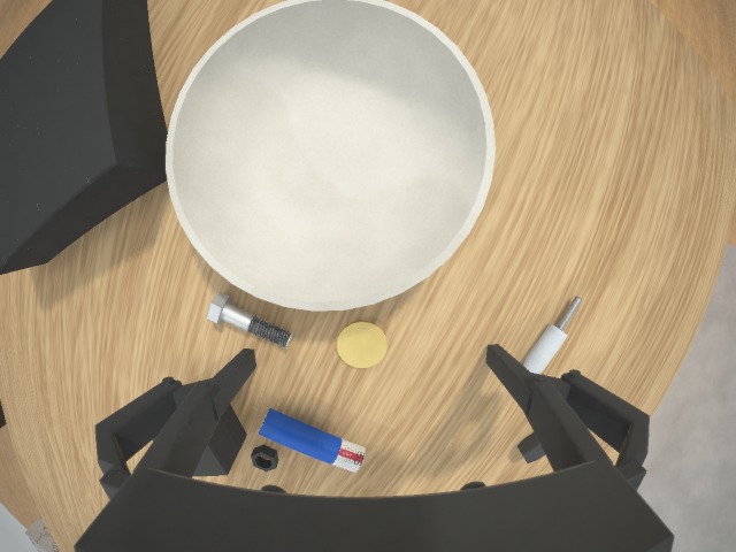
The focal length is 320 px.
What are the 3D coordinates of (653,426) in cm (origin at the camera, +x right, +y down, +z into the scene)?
(44.7, 23.5, 32.6)

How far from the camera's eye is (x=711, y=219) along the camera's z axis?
0.127 m

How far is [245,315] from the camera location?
0.410 ft

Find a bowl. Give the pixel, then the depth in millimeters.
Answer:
[330,153], 118 millimeters

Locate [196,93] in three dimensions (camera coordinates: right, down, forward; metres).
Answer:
(-0.060, -0.063, 0.089)

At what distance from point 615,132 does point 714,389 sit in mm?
449

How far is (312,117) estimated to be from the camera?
0.376 ft

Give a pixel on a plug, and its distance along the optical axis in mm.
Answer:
[550,342], 129 mm

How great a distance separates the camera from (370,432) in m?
0.146

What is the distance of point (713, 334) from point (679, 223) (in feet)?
1.259

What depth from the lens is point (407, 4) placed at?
0.354 ft

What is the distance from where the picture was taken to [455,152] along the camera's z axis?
0.342 ft

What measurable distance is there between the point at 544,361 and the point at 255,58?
17.4cm

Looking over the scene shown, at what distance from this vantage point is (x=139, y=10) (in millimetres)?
93

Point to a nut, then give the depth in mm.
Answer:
(262, 461), 147 mm

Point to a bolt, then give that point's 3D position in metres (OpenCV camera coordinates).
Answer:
(245, 321), at (-0.050, 0.018, 0.124)

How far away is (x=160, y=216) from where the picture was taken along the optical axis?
0.408 ft

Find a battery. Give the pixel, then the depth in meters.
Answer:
(312, 441), 0.133 meters

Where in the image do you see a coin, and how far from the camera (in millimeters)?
(361, 344), 135 millimeters
